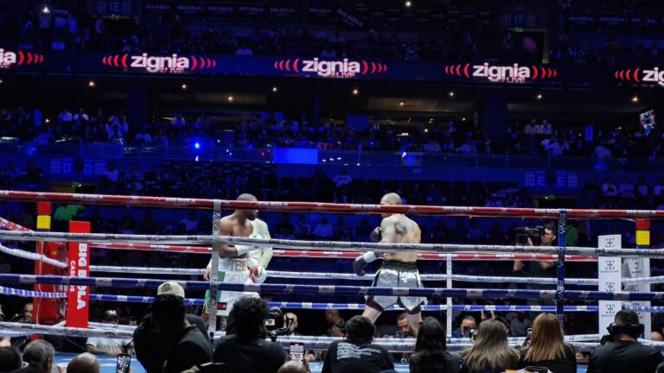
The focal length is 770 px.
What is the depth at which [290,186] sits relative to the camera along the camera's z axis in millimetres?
18172

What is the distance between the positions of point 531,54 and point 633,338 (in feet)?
63.3

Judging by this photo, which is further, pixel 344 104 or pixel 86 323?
pixel 344 104

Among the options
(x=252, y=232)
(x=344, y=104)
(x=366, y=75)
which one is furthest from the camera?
(x=344, y=104)

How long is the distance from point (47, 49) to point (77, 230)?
16.2 metres

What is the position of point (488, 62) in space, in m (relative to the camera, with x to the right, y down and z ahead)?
(4.46, -3.53, 21.81)

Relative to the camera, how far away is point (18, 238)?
4.08 metres

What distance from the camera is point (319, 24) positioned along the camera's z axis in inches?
987

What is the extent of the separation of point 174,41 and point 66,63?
302 cm

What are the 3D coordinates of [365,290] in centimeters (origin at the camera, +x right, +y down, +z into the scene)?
(17, 54, 399)

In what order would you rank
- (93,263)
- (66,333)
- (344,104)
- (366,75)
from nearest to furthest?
(66,333) → (93,263) → (366,75) → (344,104)

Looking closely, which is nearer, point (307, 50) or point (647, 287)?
point (647, 287)

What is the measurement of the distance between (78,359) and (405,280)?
2851mm

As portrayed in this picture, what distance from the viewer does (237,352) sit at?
3.62m

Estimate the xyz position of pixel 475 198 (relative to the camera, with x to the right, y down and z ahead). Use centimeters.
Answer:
(335, 27, 1788)

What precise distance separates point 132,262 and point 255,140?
211 inches

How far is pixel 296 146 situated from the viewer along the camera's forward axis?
734 inches

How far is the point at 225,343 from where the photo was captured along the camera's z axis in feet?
12.0

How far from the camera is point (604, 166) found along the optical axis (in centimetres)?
1905

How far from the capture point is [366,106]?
85.9 ft

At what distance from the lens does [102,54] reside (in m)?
21.3

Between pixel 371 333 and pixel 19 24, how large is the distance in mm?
21076
